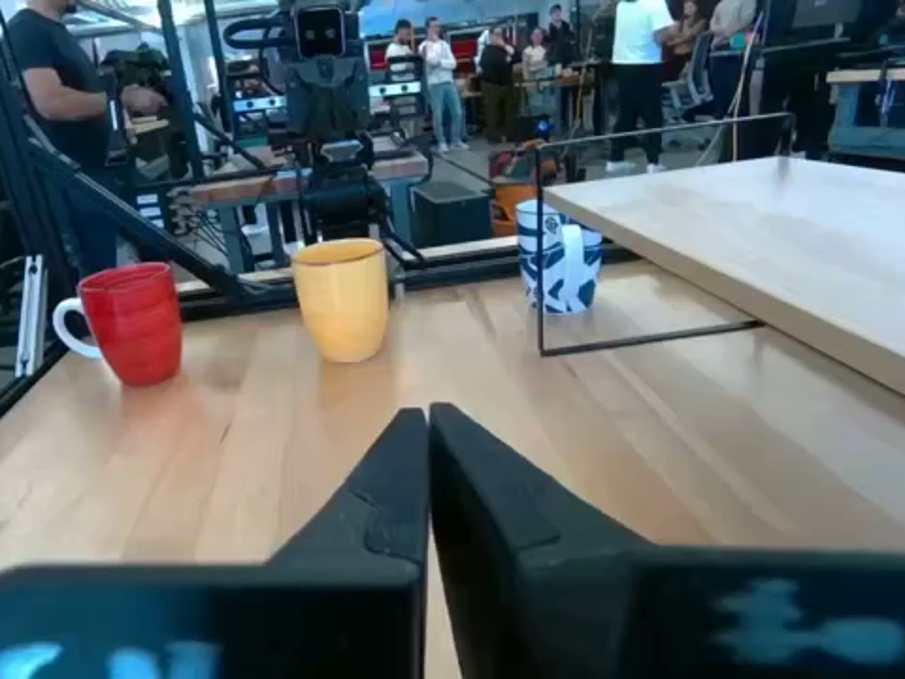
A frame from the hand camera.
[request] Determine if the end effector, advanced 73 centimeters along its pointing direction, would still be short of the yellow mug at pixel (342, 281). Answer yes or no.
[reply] no
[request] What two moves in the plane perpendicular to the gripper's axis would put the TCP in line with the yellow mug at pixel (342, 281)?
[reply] Go 1.2 inches to the left and 3.4 inches down.
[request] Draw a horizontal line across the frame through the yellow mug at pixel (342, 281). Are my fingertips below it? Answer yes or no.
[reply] Yes.
